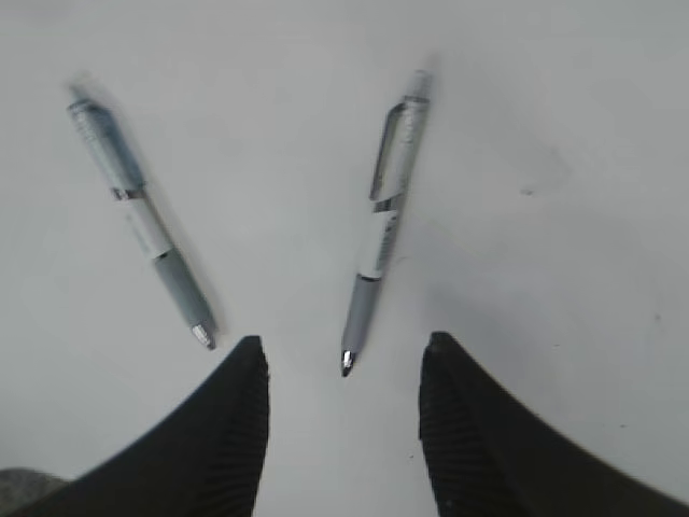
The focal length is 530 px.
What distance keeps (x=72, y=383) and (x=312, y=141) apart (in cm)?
20.3

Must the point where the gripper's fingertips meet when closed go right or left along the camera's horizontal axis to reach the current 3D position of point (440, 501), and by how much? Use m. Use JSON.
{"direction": "right", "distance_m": 0.020}

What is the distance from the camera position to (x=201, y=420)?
8.3 centimetres

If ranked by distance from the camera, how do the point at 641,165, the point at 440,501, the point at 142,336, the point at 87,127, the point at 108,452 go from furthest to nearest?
the point at 108,452
the point at 142,336
the point at 87,127
the point at 641,165
the point at 440,501

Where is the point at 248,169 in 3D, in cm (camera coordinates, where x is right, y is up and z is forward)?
(-4.8, 3.3, 25.8)

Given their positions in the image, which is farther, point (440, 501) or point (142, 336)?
point (142, 336)

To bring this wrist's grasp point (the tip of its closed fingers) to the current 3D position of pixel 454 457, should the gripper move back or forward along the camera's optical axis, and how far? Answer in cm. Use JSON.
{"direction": "back", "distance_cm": 2.9}

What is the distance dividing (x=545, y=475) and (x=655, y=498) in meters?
0.012

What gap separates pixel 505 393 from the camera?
9.1cm

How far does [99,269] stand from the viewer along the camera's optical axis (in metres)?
0.287

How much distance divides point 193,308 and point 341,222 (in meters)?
0.090

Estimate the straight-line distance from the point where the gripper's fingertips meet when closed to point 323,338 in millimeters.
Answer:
154

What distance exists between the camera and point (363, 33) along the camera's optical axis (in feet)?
0.765

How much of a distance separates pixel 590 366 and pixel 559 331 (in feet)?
0.074

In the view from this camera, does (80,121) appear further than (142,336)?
No

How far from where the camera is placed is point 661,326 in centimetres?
23.9

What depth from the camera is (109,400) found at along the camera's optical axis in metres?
0.308

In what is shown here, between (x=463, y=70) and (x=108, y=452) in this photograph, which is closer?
(x=463, y=70)

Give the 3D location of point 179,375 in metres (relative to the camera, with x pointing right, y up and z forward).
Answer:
(-0.093, -0.076, 0.295)

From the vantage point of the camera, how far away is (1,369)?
0.318 metres

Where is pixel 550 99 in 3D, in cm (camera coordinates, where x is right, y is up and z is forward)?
(8.6, 5.9, 22.5)

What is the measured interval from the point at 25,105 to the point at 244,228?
130 millimetres

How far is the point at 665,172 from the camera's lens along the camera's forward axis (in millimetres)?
223

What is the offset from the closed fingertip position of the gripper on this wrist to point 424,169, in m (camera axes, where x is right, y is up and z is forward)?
(0.037, 0.057, 0.121)

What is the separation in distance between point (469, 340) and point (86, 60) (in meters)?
0.232

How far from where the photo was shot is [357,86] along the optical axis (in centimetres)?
23.9

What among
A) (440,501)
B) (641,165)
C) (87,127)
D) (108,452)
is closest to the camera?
(440,501)
